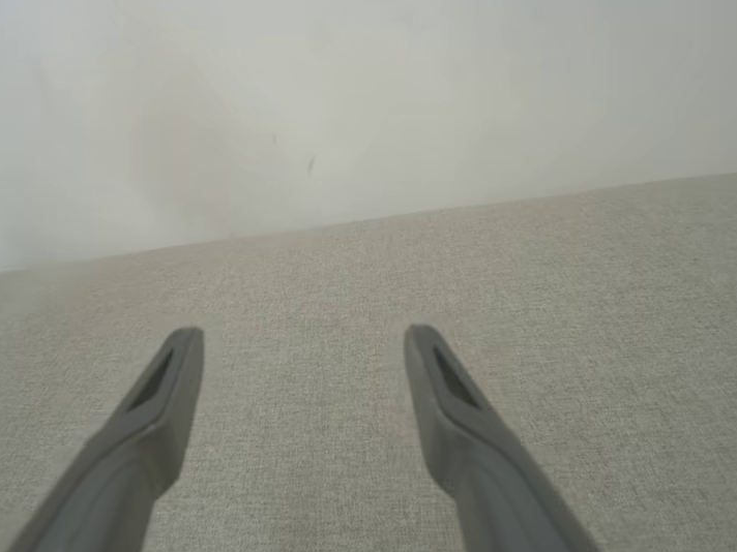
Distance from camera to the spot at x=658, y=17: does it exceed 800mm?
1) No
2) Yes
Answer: 1
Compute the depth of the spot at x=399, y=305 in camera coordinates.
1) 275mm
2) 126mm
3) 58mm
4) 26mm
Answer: 1
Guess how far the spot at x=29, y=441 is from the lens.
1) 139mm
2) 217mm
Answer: 2
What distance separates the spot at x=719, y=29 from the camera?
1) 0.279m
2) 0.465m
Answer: 2
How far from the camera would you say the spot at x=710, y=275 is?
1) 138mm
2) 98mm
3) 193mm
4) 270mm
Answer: 4
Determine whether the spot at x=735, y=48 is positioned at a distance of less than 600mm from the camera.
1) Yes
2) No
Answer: 1
